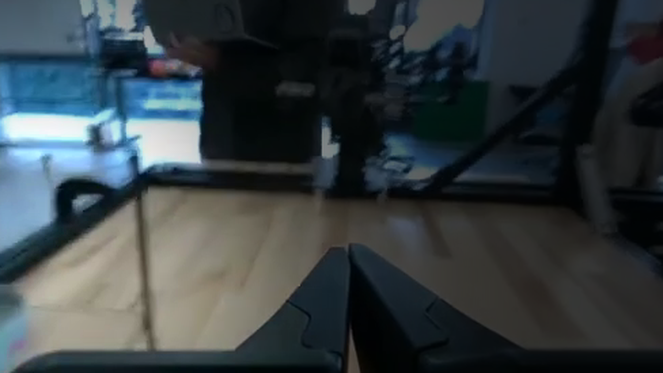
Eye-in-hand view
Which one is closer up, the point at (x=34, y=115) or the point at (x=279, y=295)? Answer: Comparing how far the point at (x=34, y=115) and the point at (x=279, y=295) are from the camera, the nearer is the point at (x=279, y=295).
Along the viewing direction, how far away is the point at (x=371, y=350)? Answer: From the viewpoint of this photo, the point at (x=371, y=350) is 3.2 inches away.
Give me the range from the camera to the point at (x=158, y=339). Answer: The camera sees the point at (x=158, y=339) at a depth of 15.1 inches.
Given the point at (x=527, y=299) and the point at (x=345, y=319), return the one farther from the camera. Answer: Of the point at (x=527, y=299) and the point at (x=345, y=319), the more remote from the camera is the point at (x=527, y=299).
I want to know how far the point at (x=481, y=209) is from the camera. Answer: From the viewpoint of this photo, the point at (x=481, y=209) is 29.3 inches away.
